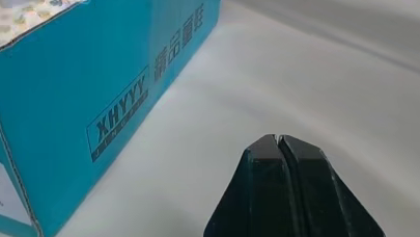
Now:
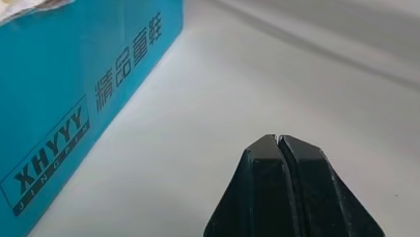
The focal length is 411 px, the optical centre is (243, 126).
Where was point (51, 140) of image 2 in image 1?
[122, 99]
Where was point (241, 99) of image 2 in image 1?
[270, 84]
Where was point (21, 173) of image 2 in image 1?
[101, 122]
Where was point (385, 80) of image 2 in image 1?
[396, 74]
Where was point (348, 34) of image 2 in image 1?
[363, 35]
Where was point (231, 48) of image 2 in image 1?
[259, 42]
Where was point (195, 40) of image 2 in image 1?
[227, 34]
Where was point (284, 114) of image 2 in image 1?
[309, 98]
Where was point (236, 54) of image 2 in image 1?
[264, 47]
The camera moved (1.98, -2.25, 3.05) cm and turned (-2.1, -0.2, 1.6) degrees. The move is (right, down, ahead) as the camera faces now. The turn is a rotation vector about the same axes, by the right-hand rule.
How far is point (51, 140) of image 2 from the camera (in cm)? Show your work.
In image 1: (122, 99)
Lens distortion: small
Corrected for the turn = (122, 99) rotated by (2.1, 0.2, -1.6) degrees = (122, 87)
Shift in x = 122 - 51 = 71 px
Pixels from centre = 122 - 243 = -121 px
Depth = (focal length * move right - pixels from centre * move ahead) / shift = (411 * 1.98 - (-121) * 3.05) / 71 = (813.78 - (-369.05)) / 71 = 1182.83 / 71 = 16.7 cm
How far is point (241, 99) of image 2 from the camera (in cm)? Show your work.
In image 1: (270, 84)
Lens distortion: small
Corrected for the turn = (270, 84) rotated by (2.1, 0.2, -1.6) degrees = (270, 68)
Shift in y = 68 - 99 = -31 px
Pixels from centre = 68 - 126 = -58 px
Depth = (focal length * move down - pixels from centre * move ahead) / shift = (411 * (-2.25) - (-58) * 3.05) / (-31) = (-924.75 - (-176.9)) / (-31) = -747.85 / (-31) = 24.1 cm
